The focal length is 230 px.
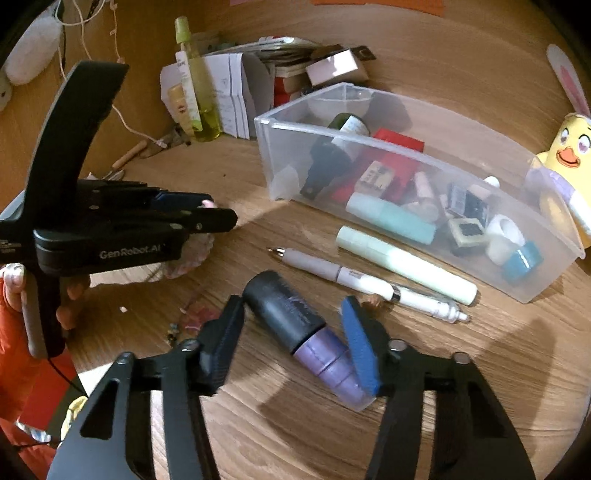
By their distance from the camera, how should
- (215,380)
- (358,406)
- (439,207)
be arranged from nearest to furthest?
(215,380) < (358,406) < (439,207)

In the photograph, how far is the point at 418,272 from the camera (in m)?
0.13

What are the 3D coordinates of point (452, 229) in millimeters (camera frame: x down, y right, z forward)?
(-10, 105, 121)

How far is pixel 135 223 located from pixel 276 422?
126mm

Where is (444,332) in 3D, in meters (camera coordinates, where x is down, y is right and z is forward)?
(0.055, 0.096, 0.112)

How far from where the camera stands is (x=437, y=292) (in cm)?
12.6

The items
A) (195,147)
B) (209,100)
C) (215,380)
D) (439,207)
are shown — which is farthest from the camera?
(195,147)

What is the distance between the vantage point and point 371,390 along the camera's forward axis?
61 millimetres

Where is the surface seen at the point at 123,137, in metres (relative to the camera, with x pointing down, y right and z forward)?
(-0.200, -0.314, 0.304)

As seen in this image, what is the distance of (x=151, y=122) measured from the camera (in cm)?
34.3

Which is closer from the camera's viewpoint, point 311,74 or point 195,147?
point 311,74

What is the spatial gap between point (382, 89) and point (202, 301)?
378 mm

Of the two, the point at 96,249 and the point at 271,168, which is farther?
the point at 271,168

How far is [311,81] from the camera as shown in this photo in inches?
10.29

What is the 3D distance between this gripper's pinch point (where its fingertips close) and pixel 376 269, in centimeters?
6.3

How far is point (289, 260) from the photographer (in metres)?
0.15

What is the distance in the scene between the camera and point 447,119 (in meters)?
0.18

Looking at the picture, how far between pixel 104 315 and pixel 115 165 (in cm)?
31.8

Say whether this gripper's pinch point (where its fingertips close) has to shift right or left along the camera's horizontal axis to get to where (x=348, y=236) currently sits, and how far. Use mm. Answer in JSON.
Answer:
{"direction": "right", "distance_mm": 38}

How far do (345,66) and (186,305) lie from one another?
0.33 m

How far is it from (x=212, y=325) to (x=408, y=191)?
0.13 meters

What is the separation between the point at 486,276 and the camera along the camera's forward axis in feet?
0.40

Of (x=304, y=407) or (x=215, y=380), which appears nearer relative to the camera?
(x=215, y=380)

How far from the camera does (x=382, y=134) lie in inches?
8.51

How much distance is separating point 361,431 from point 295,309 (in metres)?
0.08

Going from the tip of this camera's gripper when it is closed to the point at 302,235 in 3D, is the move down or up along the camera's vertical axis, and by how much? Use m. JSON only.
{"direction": "up", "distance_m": 0.043}

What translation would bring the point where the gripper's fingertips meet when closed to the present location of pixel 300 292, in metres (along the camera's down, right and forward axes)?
(-0.006, 0.005, 0.014)
